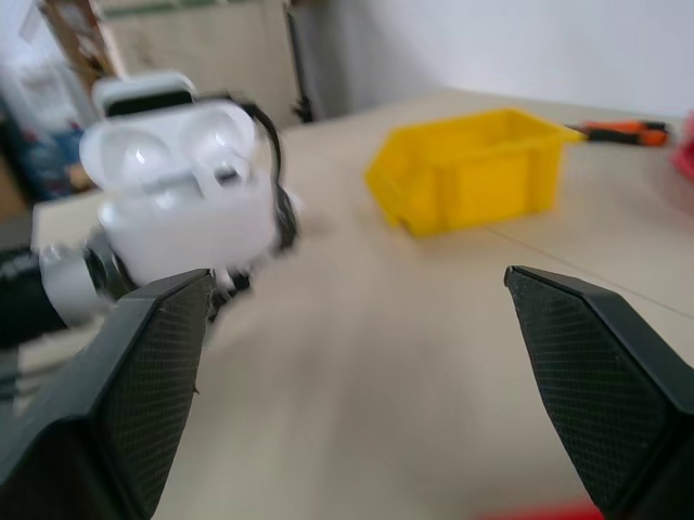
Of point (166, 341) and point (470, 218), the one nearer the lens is point (166, 341).
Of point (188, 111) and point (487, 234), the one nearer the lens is point (188, 111).
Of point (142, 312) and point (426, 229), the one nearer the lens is point (142, 312).
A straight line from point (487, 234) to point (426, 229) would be 6.1 centimeters long.
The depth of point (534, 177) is 41.8 centimeters.
